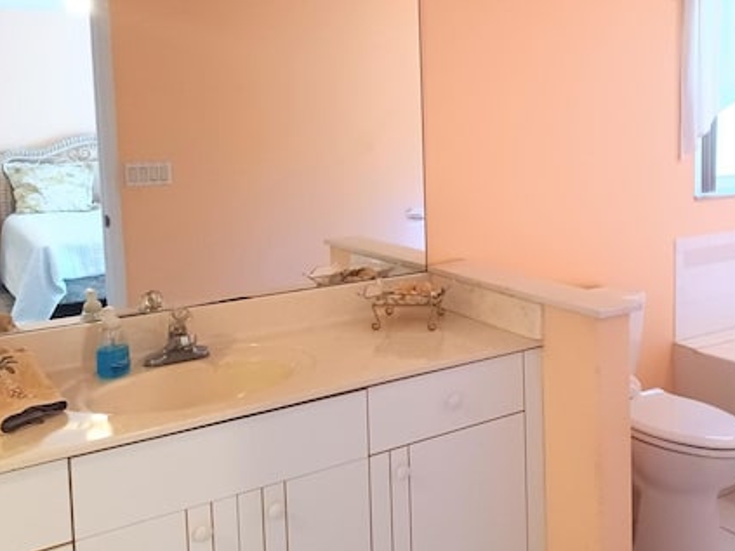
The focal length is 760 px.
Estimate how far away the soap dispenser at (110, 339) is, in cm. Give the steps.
Edges: (111, 307), (110, 380)
Real size ≈ 16.9 cm
Apparent size = √((111 - 110)² + (380 - 307)²) = 73 px
Distance from the camera = focal length · real size / apparent size = 760 · 16.9 / 73 = 175.9 cm
